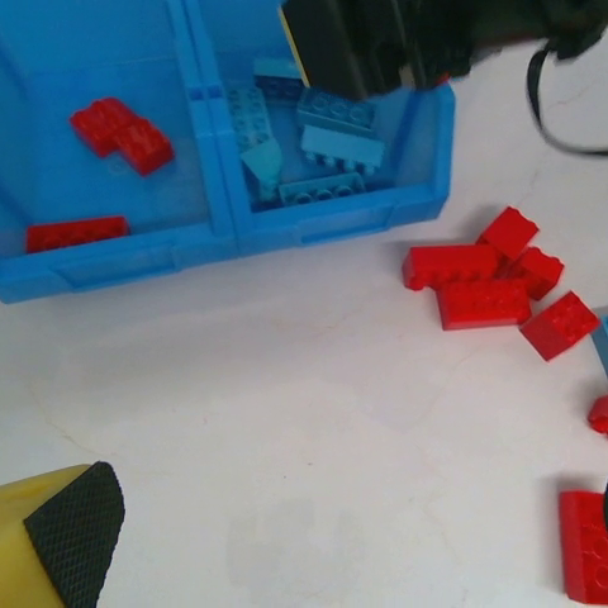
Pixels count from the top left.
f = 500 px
The sideways correction needed to align the end effector with the studded bright red plastic brick at (593, 573) is 0.142 m right.
The sideways correction needed to align the end effector with the red lego at (568, 322) is 0.147 m right.
The approach depth from the fingertips to the studded bright red plastic brick at (593, 573) is about 0.129 m.
Aligning the fingers with the studded bright red plastic brick at (593, 573), as seen in the wrist camera, takes a vertical move of 0.203 m down.
